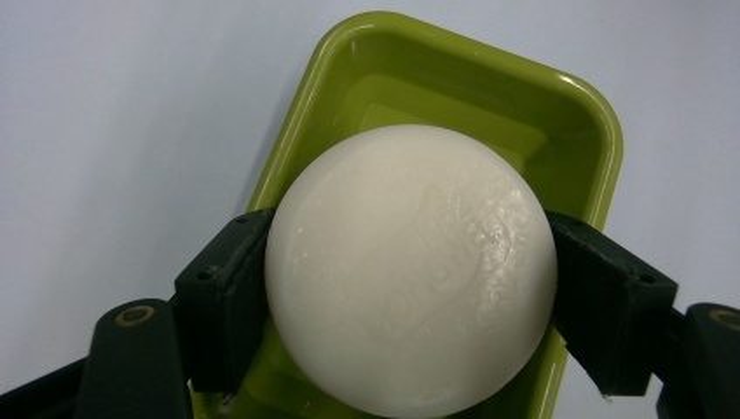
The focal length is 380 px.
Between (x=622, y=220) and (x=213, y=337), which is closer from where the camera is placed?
(x=213, y=337)

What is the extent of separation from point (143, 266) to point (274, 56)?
0.09 meters

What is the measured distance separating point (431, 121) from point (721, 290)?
0.409 feet

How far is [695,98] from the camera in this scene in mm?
150

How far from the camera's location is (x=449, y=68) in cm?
11.9

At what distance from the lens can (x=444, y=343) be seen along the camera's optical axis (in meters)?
0.07

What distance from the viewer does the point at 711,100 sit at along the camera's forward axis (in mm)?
151

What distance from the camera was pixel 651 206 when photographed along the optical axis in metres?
0.14

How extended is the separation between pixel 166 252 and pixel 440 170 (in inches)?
4.19

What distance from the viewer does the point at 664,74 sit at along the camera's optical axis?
0.497ft

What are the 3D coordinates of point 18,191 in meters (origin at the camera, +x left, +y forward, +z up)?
(0.127, 0.136, 0.007)

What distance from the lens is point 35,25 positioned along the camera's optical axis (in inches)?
5.71

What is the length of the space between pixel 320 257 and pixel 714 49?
185mm

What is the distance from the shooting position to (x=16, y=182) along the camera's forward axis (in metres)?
0.14

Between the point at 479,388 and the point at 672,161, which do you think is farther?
the point at 672,161

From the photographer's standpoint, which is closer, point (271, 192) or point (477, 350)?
point (477, 350)

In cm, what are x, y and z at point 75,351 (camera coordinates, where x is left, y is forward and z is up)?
(10.1, 12.8, -4.8)
